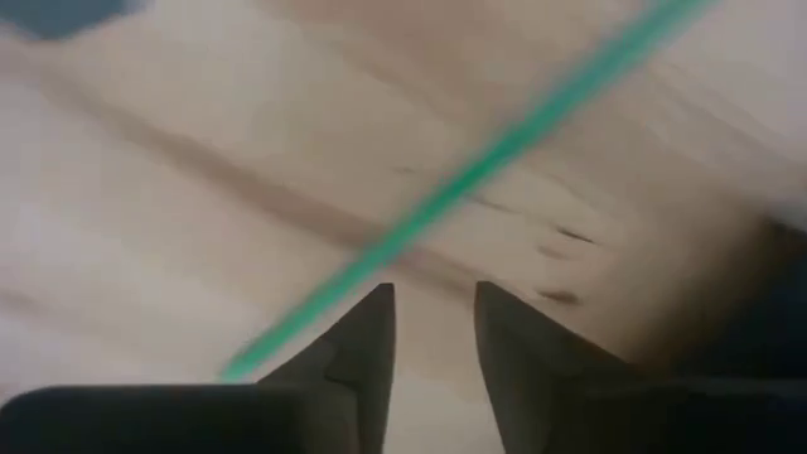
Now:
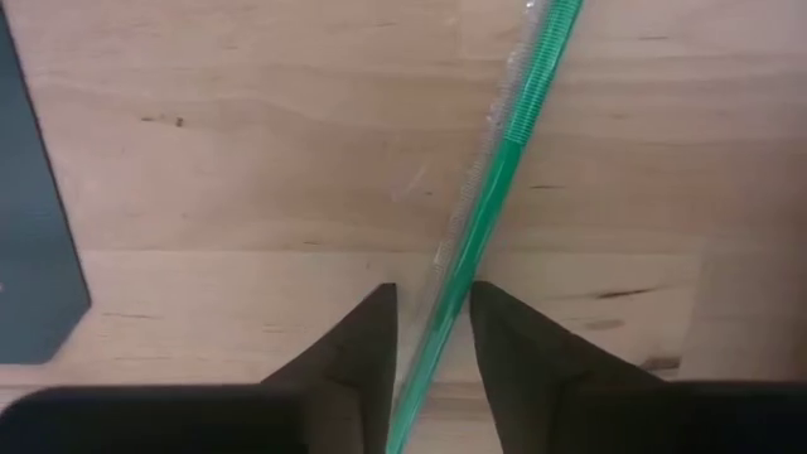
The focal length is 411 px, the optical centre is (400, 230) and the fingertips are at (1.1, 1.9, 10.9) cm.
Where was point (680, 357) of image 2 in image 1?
[587, 297]
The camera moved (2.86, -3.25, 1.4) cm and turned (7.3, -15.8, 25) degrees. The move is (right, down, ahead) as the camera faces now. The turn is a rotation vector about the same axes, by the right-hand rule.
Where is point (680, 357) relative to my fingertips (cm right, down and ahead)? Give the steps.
Match in image 1: (587, 297)
Lens distortion: small
With the camera's turn undone = (587, 297) rotated by (-7.3, 15.8, -25) degrees = (777, 236)
Shift in y = 236 − 357 = -121 px
Pixels from centre = 236 − 230 = 6 px
Depth = (focal length × move down − pixels from centre × move ahead) / shift = (411 × (-3.25) − 6 × 1.4) / (-121) = (-1335.75 − 8.4) / (-121) = -1344.15 / (-121) = 11.1 cm
Right of the camera = (x − centre x) × depth / focal length = (680 − 400) × 11.1 / 411 = 7.6 cm
Down from the camera = (y − centre y) × depth / focal length = (357 − 230) × 11.1 / 411 = 3.4 cm
Offset = (right, down, depth) − fingertips = (7.6, 3.4, 11.1) − (1.1, 1.9, 10.9) = (6.5, 1.5, 0.2) cm
Is that point where the fingertips would close? no
